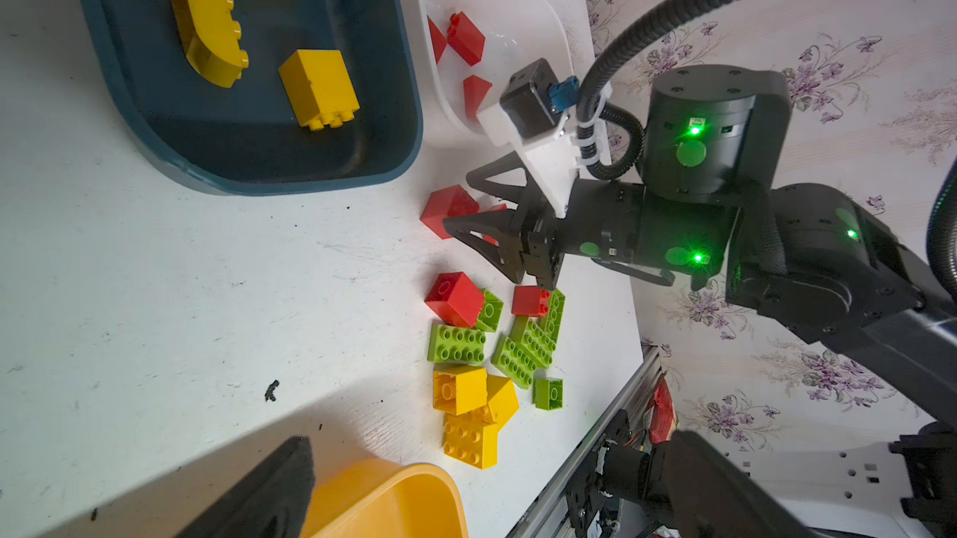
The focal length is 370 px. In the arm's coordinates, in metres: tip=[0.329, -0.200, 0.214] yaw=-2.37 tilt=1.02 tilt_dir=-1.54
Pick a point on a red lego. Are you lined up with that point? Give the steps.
Red lego: pixel (455, 299)
Going straight down, the gripper lands at: (255, 378)
Error right in the picture ≈ 0.141 m
Error up in the picture ≈ 0.051 m
Picture right, in the arm's axes = (cos(yaw), sin(yaw)) = (cos(-2.37), sin(-2.37)) = (-0.717, -0.697)
Picture up, in the arm's axes = (-sin(yaw), cos(yaw)) = (0.697, -0.717)
Move = error right × picture right + error up × picture up = 0.141 × (-0.717, -0.697) + 0.051 × (0.697, -0.717) = (-0.066, -0.135) m
Goal = tip + move = (0.329, -0.200) + (-0.066, -0.135) = (0.263, -0.335) m
Length of the move = √((-0.066)² + (-0.135)²) = 0.150 m
Lined up (within 0.02 m)? 0.150 ≥ 0.02, so no
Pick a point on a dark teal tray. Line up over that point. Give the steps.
Dark teal tray: pixel (226, 141)
Going straight down, the gripper lands at: (255, 378)
Error right in the picture ≈ -0.033 m
Error up in the picture ≈ 0.135 m
Picture right, in the arm's axes = (cos(yaw), sin(yaw)) = (cos(-2.37), sin(-2.37)) = (-0.717, -0.697)
Picture up, in the arm's axes = (-sin(yaw), cos(yaw)) = (0.697, -0.717)
Move = error right × picture right + error up × picture up = -0.033 × (-0.717, -0.697) + 0.135 × (0.697, -0.717) = (0.118, -0.074) m
Goal = tip + move = (0.329, -0.200) + (0.118, -0.074) = (0.447, -0.274) m
Length of the move = √(0.118² + (-0.074)²) = 0.139 m
Lined up before the move (within 0.02 m)? 0.139 ≥ 0.02, so no
